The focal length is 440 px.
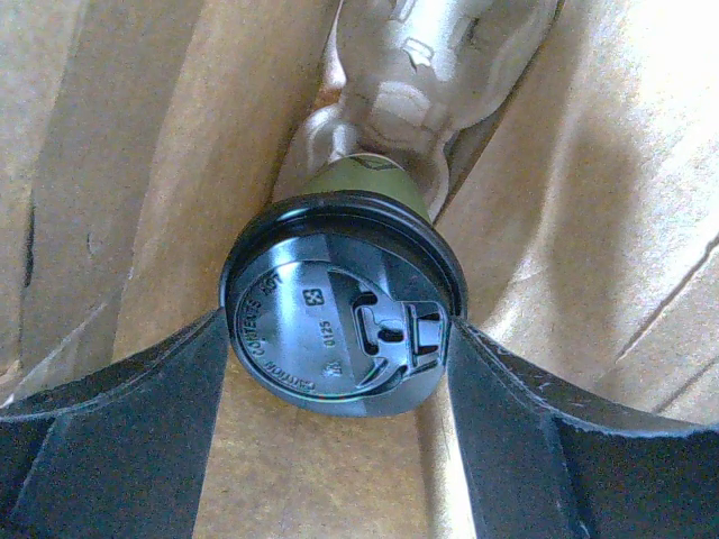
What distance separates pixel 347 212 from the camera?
14.2cm

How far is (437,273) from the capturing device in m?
0.14

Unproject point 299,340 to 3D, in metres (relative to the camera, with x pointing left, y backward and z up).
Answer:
(0.020, -0.152, -0.024)

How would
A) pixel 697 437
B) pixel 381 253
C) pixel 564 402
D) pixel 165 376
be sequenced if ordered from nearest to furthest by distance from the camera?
pixel 697 437
pixel 564 402
pixel 165 376
pixel 381 253

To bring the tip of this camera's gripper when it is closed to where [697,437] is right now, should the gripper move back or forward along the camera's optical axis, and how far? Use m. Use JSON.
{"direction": "back", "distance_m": 0.103}

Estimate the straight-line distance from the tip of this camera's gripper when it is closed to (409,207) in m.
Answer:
0.05

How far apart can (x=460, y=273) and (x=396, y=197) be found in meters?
0.04

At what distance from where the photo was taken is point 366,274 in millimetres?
140

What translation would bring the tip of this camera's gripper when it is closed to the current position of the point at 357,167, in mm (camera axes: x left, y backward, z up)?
(-6, -51, 65)

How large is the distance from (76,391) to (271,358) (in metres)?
0.08

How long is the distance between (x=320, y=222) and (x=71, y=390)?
8.0 centimetres

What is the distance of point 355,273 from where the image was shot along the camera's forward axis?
14.0cm

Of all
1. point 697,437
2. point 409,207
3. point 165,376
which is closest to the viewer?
point 697,437

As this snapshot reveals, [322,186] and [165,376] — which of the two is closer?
[165,376]

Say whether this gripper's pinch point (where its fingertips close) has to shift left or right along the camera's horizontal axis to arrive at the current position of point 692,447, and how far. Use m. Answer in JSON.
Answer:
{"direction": "right", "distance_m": 0.041}

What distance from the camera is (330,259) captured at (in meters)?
0.14

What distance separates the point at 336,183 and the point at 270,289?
0.05 metres

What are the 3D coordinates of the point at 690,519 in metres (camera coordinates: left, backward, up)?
(-0.035, -0.047, -0.026)

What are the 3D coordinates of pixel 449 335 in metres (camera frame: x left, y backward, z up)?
(-0.031, -0.147, -0.021)

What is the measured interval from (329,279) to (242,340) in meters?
0.04

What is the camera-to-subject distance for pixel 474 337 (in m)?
0.13

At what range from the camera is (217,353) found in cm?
14.1

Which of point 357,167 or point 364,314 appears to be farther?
point 357,167

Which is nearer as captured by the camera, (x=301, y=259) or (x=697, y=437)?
(x=697, y=437)

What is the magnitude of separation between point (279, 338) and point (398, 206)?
0.06 meters

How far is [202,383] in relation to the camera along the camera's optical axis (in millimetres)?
129

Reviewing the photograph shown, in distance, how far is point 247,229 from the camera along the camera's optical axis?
14.5 centimetres
